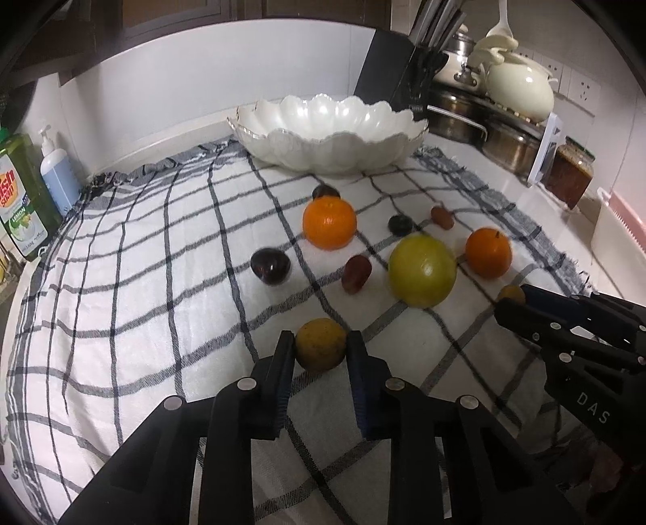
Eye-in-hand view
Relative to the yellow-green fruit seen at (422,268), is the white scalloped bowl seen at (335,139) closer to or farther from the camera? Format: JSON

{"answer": "farther"}

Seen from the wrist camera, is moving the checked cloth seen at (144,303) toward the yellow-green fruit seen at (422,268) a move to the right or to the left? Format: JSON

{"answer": "right"}

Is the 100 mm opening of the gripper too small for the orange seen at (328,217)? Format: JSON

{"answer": false}

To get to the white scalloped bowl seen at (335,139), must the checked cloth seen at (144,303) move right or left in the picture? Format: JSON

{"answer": "right"}

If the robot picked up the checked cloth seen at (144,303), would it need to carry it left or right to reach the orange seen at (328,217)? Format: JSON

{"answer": "right"}

